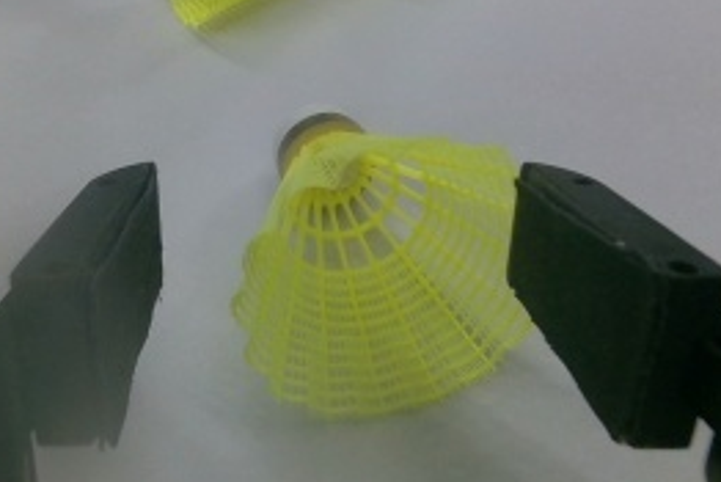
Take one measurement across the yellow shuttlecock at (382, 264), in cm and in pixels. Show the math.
Actual span ≈ 5.9 cm
Opposite edges: (382, 136), (382, 411)
Apparent span = 411 - 136 = 275 px
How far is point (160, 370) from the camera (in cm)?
14.0
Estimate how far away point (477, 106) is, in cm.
19.7
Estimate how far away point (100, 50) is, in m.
0.243
